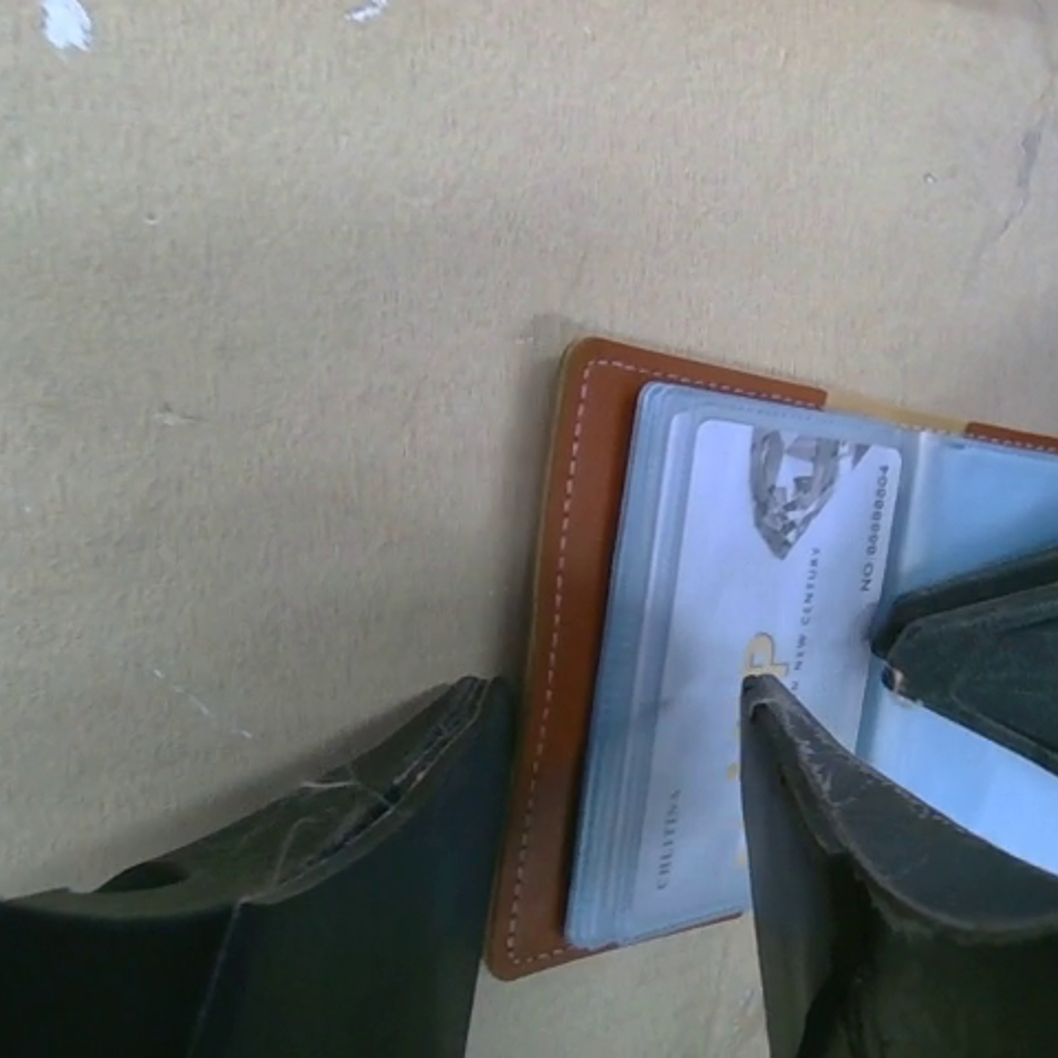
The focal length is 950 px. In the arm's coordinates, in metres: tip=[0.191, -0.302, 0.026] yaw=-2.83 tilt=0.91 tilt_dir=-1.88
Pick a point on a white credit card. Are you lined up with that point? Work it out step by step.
White credit card: at (790, 501)
Going straight down, the gripper lands at: (594, 686)
Error right in the picture ~ 0.036 m
Error up in the picture ~ 0.028 m
Picture right, in the arm's axes = (cos(yaw), sin(yaw)) = (cos(-2.83), sin(-2.83)) = (-0.952, -0.307)
Picture up, in the arm's axes = (-sin(yaw), cos(yaw)) = (0.307, -0.952)
Move = error right * picture right + error up * picture up = 0.036 * (-0.952, -0.307) + 0.028 * (0.307, -0.952) = (-0.026, -0.038) m
Goal = tip + move = (0.191, -0.302) + (-0.026, -0.038) = (0.165, -0.340) m
Distance to move = sqrt((-0.026)**2 + (-0.038)**2) = 0.046 m
Lined up (within 0.02 m)? 0.046 >= 0.02, so no
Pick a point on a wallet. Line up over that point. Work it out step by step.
Wallet: at (607, 373)
Going straight down, the gripper lands at: (594, 686)
Error right in the picture ~ 0.002 m
Error up in the picture ~ 0.050 m
Picture right, in the arm's axes = (cos(yaw), sin(yaw)) = (cos(-2.83), sin(-2.83)) = (-0.952, -0.307)
Picture up, in the arm's axes = (-sin(yaw), cos(yaw)) = (0.307, -0.952)
Move = error right * picture right + error up * picture up = 0.002 * (-0.952, -0.307) + 0.050 * (0.307, -0.952) = (0.013, -0.048) m
Goal = tip + move = (0.191, -0.302) + (0.013, -0.048) = (0.204, -0.350) m
Distance to move = sqrt(0.013**2 + (-0.048)**2) = 0.050 m
Lined up already (within 0.02 m)? 0.050 >= 0.02, so no
